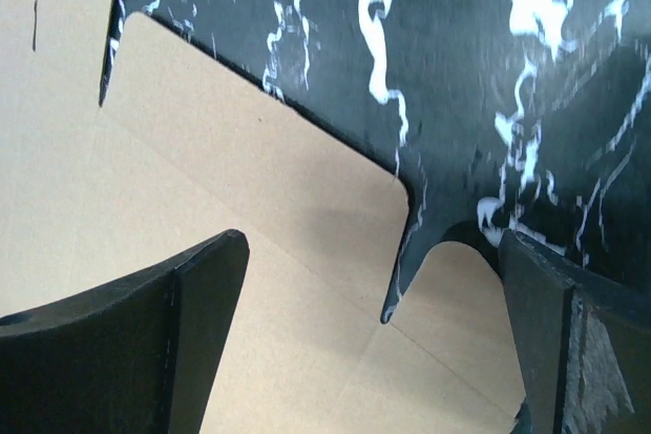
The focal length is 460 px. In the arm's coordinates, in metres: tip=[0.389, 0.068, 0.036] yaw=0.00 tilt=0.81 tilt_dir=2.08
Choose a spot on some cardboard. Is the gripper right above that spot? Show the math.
Cardboard: at (90, 187)
Spot straight below the gripper: (399, 224)
Offset right in the image ≈ -0.187 m
Offset up in the image ≈ -0.001 m
Image right, in the arm's axes = (cos(yaw), sin(yaw)) = (cos(0.00), sin(0.00)) = (1.000, 0.000)
Image up, in the arm's axes = (-sin(yaw), cos(yaw)) = (0.000, 1.000)
Move = offset right * image right + offset up * image up = -0.187 * (1.000, 0.000) + (-0.001) * (0.000, 1.000) = (-0.187, -0.001) m
Target = tip + move = (0.389, 0.068) + (-0.187, -0.001) = (0.202, 0.067) m
Length of the move = sqrt((-0.187)^2 + (-0.001)^2) = 0.187 m
Lined up (within 0.02 m)? 0.187 >= 0.02, so no
